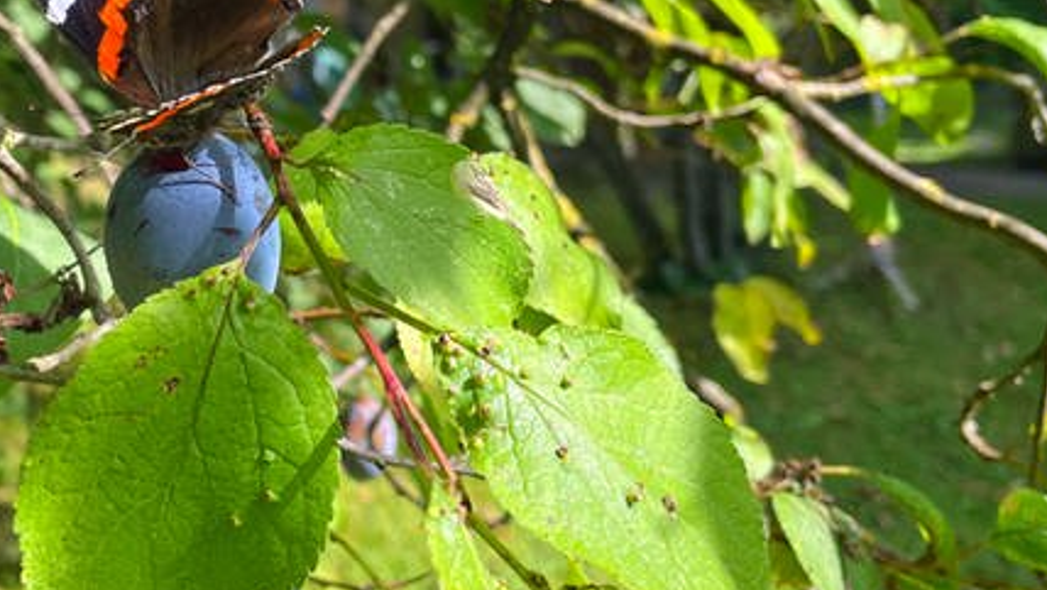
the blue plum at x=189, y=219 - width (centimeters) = 2.8
